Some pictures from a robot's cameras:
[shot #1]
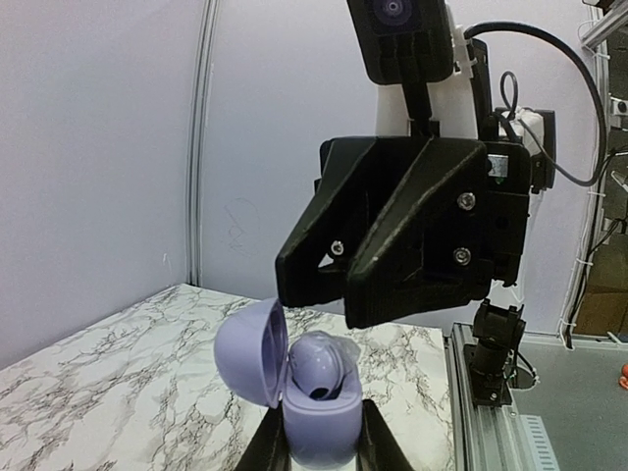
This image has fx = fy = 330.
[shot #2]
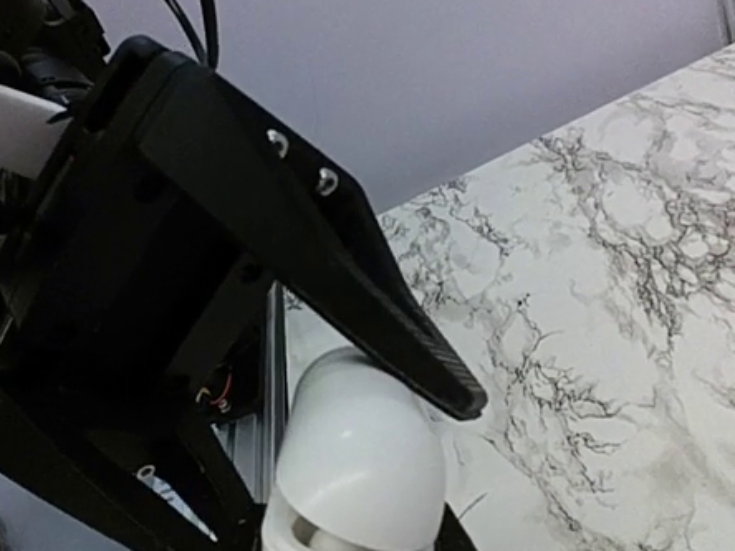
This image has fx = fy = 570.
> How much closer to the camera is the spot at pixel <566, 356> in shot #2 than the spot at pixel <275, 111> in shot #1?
386 mm
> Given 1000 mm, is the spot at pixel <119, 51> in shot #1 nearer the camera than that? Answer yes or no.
yes
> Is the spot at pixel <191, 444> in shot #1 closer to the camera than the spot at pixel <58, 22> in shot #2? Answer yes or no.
no
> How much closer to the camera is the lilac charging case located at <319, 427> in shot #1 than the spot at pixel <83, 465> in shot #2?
38 mm
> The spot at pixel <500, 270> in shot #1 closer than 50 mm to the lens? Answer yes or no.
no
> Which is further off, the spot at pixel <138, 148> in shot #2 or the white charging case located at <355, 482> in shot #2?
the spot at pixel <138, 148> in shot #2
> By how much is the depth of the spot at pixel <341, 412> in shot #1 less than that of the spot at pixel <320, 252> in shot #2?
27 mm
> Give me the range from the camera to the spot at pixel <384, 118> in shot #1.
153 mm
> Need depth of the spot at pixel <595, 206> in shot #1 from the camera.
570 mm
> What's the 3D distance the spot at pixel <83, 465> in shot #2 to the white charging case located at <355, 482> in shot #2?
72 mm
